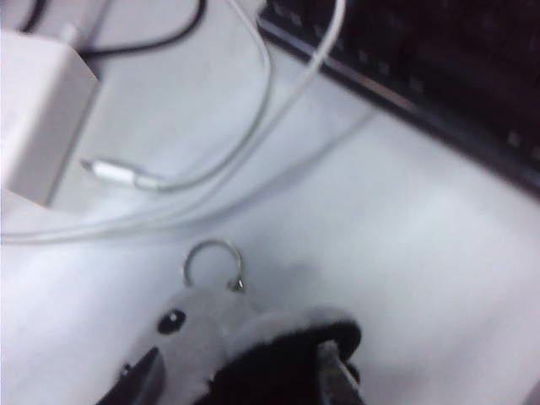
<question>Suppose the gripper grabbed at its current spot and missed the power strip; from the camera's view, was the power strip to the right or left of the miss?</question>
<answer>Left.</answer>
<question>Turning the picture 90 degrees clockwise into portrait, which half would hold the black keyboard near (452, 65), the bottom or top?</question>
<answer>Bottom.</answer>
